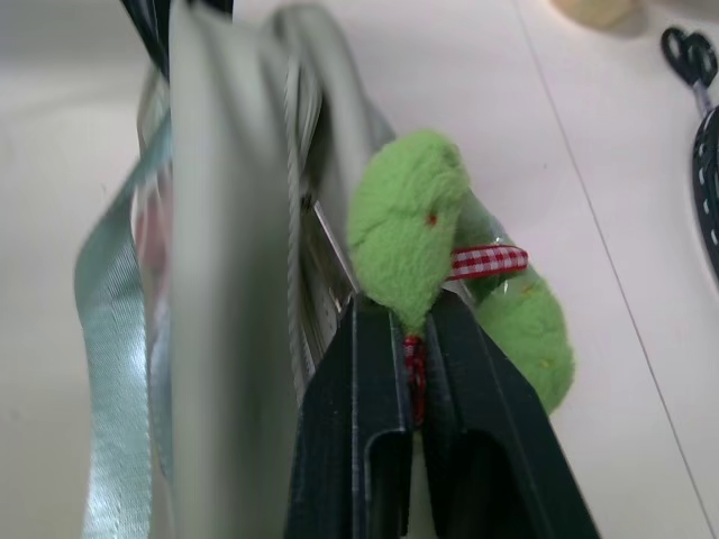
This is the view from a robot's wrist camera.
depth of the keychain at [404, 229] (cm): 7.8
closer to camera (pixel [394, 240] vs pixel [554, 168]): pixel [394, 240]
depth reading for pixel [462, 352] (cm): 6.8
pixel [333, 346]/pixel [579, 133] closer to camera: pixel [333, 346]
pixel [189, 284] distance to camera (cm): 8.6
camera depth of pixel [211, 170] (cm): 9.4
